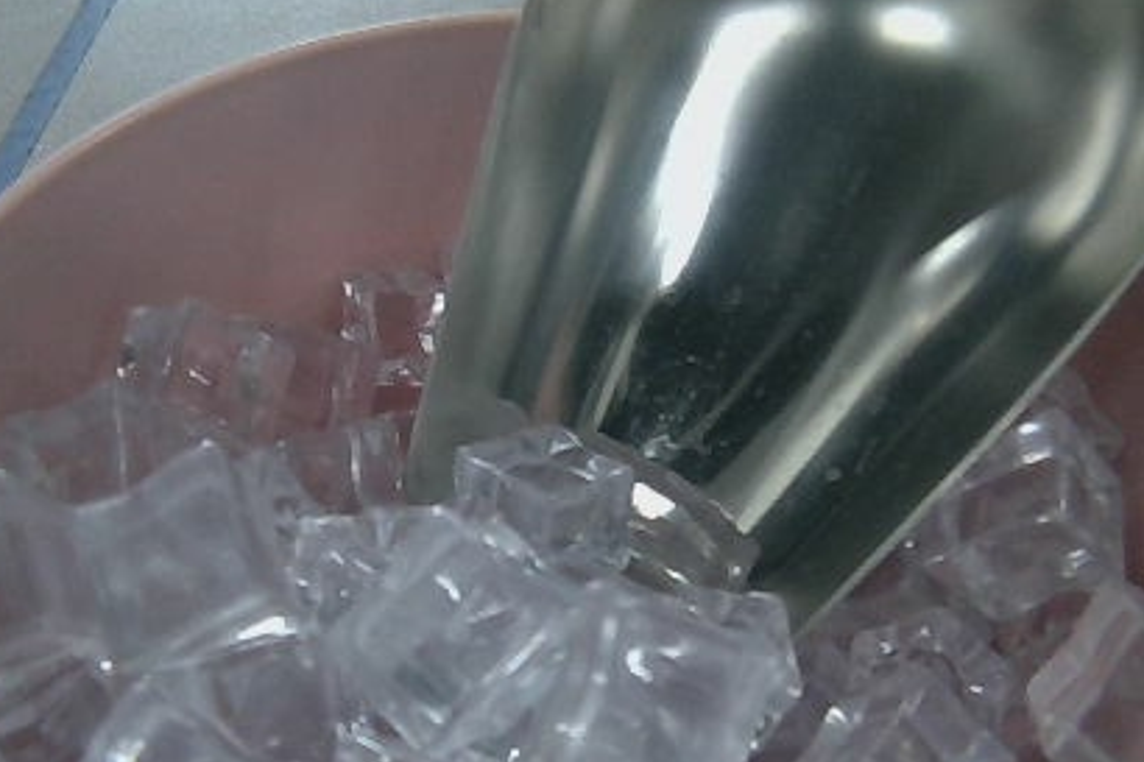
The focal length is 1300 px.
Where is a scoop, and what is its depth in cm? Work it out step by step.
Position in the image: (835, 160)
Edge pixels: (490, 130), (1117, 292)
Size in the image = √((1117 − 490)² + (292 − 130)²) = 648 px
Real size ≈ 9.3 cm
Distance from the camera = focal length × real size / size in the image = 1300 × 9.3 / 648 = 18.7 cm
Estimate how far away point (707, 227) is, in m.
0.18
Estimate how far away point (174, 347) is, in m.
0.22
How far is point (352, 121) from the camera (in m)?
0.23
